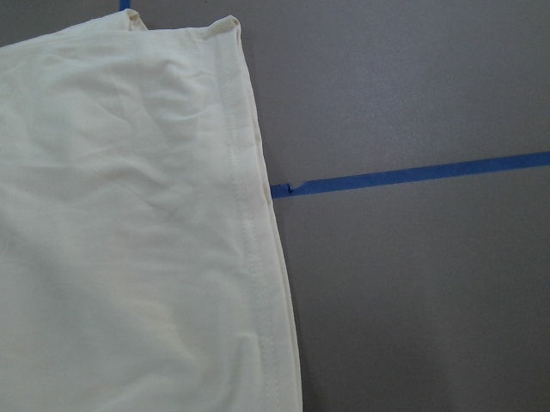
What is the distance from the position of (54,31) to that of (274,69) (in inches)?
8.37

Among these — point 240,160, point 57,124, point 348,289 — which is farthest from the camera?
point 57,124

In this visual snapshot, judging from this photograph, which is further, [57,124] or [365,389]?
[57,124]

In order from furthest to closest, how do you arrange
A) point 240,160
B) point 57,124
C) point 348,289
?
point 57,124, point 240,160, point 348,289

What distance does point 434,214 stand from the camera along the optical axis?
0.873 ft

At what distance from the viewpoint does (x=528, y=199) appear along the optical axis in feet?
0.862

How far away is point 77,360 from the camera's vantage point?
24.7 centimetres

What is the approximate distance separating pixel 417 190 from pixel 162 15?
266 millimetres

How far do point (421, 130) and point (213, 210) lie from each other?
0.160 meters

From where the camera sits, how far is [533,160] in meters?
0.271

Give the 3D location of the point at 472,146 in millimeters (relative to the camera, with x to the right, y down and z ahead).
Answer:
(138, -41, 279)

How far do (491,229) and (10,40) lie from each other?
1.426 ft

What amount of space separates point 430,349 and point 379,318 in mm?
34

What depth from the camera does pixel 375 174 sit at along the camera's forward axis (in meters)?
0.280

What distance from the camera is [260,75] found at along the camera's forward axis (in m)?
0.319

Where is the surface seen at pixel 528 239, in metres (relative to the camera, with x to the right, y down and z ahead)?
(0.162, 0.023, 0.254)

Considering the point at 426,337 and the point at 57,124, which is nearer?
the point at 426,337

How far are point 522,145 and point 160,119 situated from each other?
26.3 centimetres

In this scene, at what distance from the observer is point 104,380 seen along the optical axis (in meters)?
0.242

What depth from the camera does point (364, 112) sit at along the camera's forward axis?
297mm

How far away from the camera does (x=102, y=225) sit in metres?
0.277

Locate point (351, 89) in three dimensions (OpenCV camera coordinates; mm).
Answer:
(58, -88, 305)

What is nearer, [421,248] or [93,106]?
[421,248]
